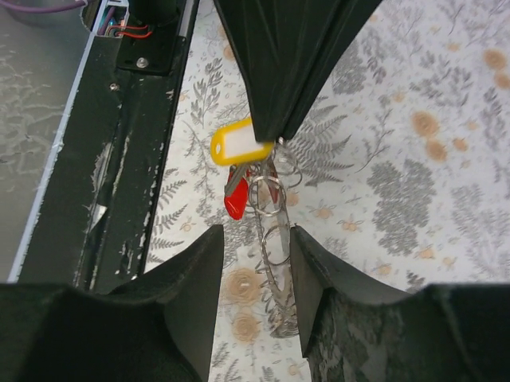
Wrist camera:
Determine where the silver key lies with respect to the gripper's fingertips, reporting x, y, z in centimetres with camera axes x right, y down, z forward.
(-0.9, -3.0, 2.4)
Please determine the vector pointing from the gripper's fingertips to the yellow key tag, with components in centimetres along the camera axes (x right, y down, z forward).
(-1.2, -4.4, 1.6)
